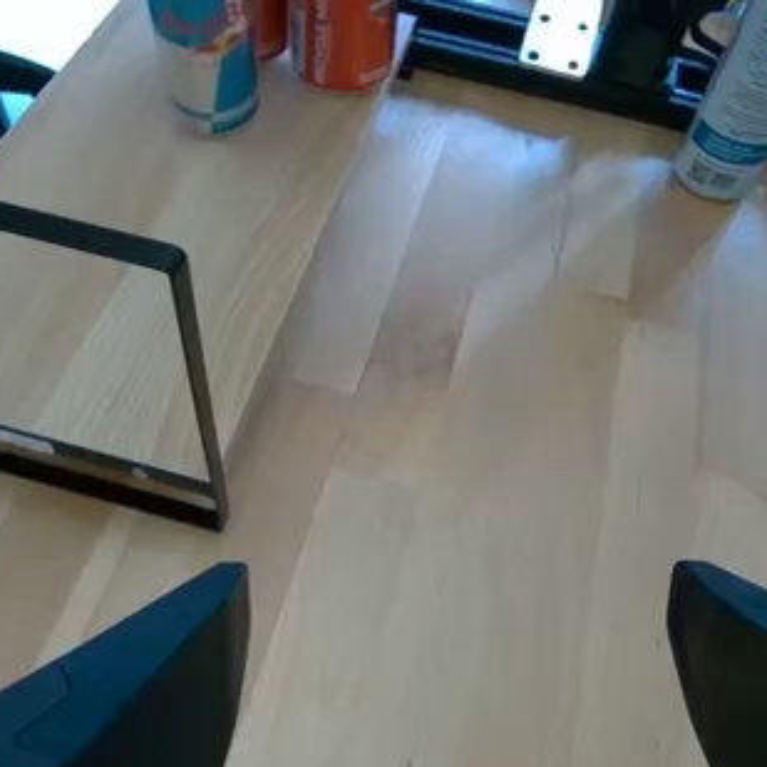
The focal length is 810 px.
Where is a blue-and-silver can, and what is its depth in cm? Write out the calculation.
Location: (212, 58)
Edges: (165, 71), (255, 51)
Size in pixels = √((255 − 165)² + (71 − 51)²) = 92 px
Actual size ≈ 5.1 cm
Distance from the camera = focal length × actual size ÷ size in pixels = 810 × 5.1 ÷ 92 = 44.9 cm
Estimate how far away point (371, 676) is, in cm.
35.7
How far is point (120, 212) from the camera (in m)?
0.434
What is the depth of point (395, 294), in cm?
48.0
